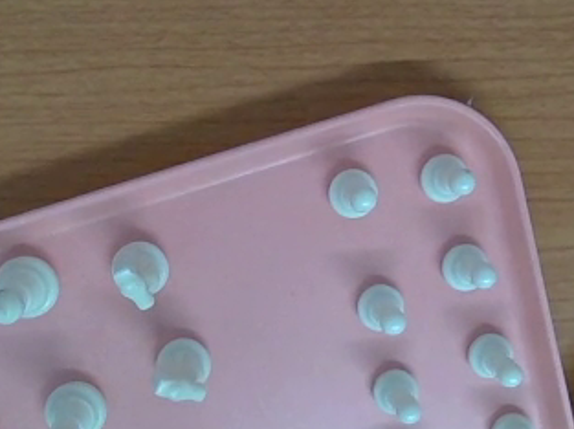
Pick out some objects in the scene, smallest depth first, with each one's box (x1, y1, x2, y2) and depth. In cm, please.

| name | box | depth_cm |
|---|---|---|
| white chess piece | [154, 337, 211, 402] | 22.1 |
| white chess piece | [112, 242, 169, 310] | 22.5 |
| white chess piece | [328, 169, 378, 218] | 22.8 |
| white chess piece | [420, 154, 477, 204] | 23.2 |
| white chess piece | [358, 284, 407, 336] | 23.3 |
| white chess piece | [442, 244, 499, 292] | 23.8 |
| white chess piece | [372, 368, 422, 424] | 24.6 |
| white chess piece | [468, 334, 524, 389] | 24.7 |

